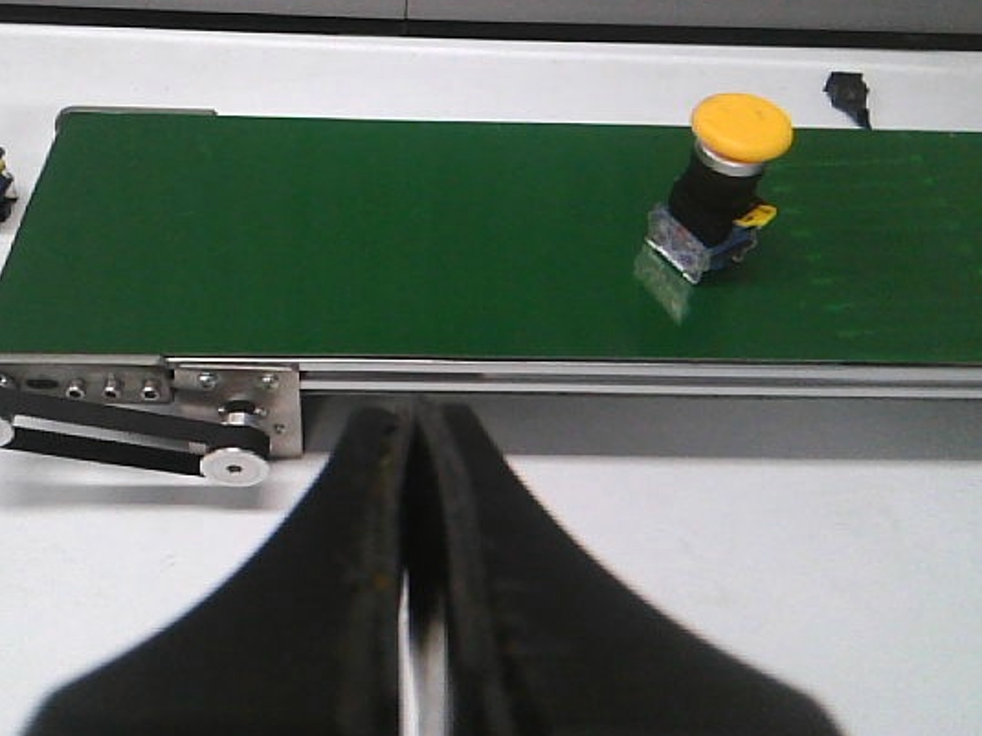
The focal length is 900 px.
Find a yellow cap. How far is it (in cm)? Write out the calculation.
Position in the image: (746, 129)
Endpoints: (692, 128), (792, 128)
Apparent size = 792 − 692 = 100 px
Real size ≈ 3.7 cm
Distance from the camera = focal length × real size ÷ apparent size = 900 × 3.7 ÷ 100 = 33.3 cm
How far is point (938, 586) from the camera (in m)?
0.373
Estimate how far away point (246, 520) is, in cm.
37.9
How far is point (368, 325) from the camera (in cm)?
36.4
